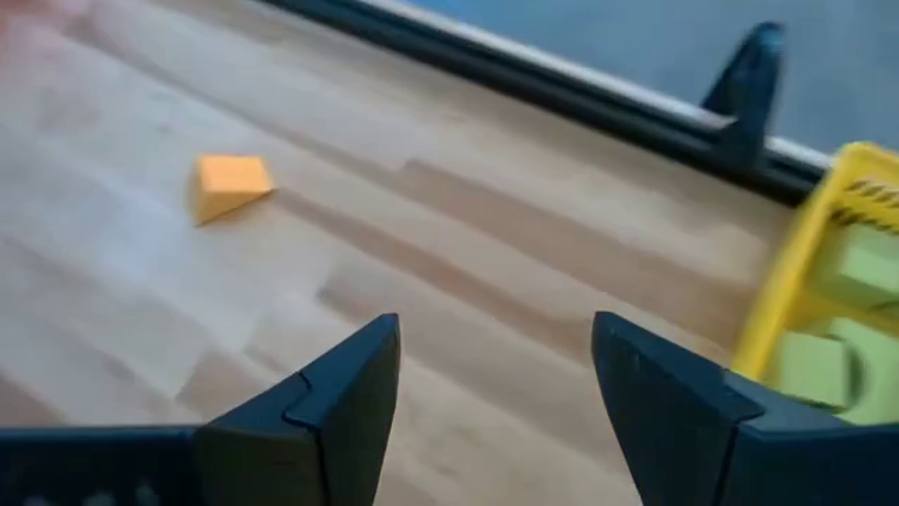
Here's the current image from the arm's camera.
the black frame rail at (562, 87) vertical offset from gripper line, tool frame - Up 2.1in
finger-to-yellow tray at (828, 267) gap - 9.1in
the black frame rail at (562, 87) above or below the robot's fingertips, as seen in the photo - Above
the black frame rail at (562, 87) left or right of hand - Right
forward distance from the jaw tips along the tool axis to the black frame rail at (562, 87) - 8.7in
